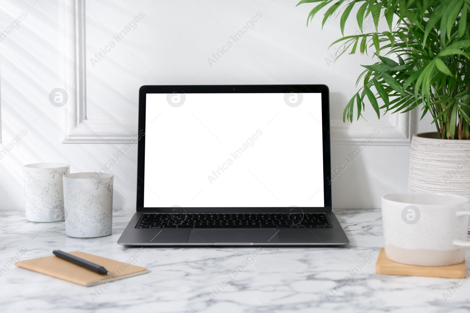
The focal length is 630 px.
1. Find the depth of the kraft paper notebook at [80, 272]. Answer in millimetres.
750
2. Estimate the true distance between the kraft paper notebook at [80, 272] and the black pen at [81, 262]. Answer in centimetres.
1.7
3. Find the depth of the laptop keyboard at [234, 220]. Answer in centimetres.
95.9
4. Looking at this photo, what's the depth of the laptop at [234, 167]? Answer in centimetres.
102.8
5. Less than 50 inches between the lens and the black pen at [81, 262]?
yes
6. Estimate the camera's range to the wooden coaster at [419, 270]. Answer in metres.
0.749
